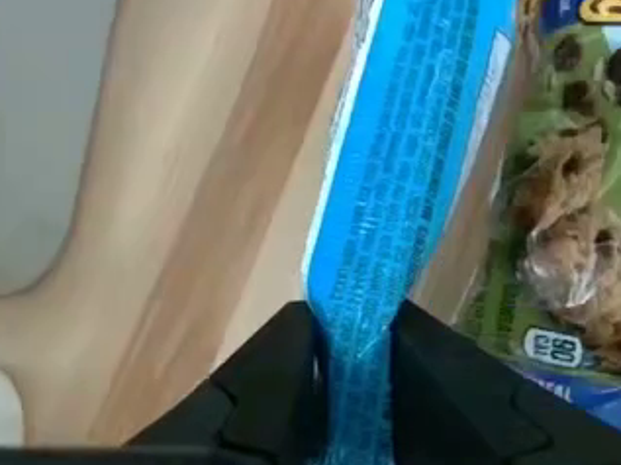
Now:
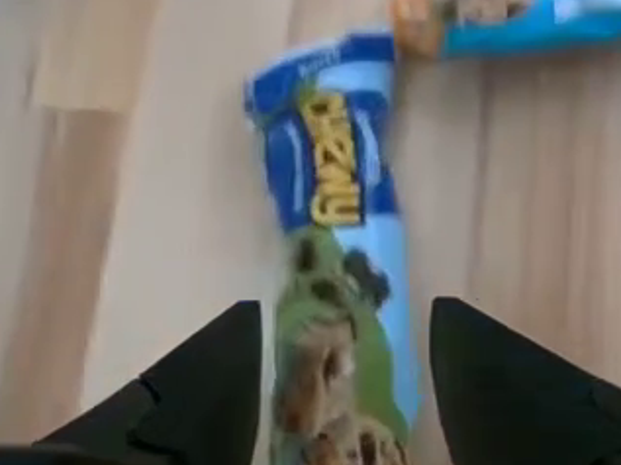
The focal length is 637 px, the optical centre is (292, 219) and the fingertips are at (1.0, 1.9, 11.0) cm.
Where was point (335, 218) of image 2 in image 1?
[607, 18]
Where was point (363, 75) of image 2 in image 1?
out of view
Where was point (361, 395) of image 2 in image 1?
[604, 192]
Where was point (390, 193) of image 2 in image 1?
out of view
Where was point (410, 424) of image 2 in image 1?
out of view
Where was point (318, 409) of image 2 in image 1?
[552, 201]
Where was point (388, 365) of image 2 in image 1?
out of view
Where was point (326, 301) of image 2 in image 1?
[571, 110]
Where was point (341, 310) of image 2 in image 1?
[589, 118]
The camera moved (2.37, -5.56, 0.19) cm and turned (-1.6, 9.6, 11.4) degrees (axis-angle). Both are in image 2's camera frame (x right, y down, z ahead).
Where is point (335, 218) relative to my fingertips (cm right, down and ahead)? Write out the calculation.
Match in image 1: (607, 18)
Lens distortion: small
Corrected for the turn = (607, 18) rotated by (1.6, -9.6, -11.4) degrees = (442, -34)
Shift in y = -34 - 218 = -252 px
Pixels from centre = -34 - 219 = -253 px
Depth = (focal length * move down - pixels from centre * move ahead) / shift = (637 * (-5.56) - (-253) * 0.19) / (-252) = (-3541.72 - (-48.07)) / (-252) = -3493.65 / (-252) = 13.9 cm
Right of the camera = (x - centre x) * depth / focal length = (335 - 292) * 13.9 / 637 = 0.9 cm
Down from the camera = (y - centre y) * depth / focal length = (218 - 219) * 13.9 / 637 = 0.0 cm
Offset = (right, down, depth) - fingertips = (0.9, 0.0, 13.9) - (1.0, 1.9, 11.0) = (-0.1, -1.9, 2.9) cm
Between the fingers? no
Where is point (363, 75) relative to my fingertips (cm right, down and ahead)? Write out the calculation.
Match in image 1: out of view, so can't triangulate
Depth ~ 14.8 cm
Right of the camera = (x - centre x) * depth / focal length = (363 - 292) * 14.8 / 637 = 1.6 cm
Down from the camera = (y - centre y) * depth / focal length = (75 - 219) * 14.8 / 637 = -3.3 cm
Offset = (right, down, depth) - fingertips = (1.6, -3.3, 14.8) - (1.0, 1.9, 11.0) = (0.6, -5.2, 3.8) cm
Between the fingers? no
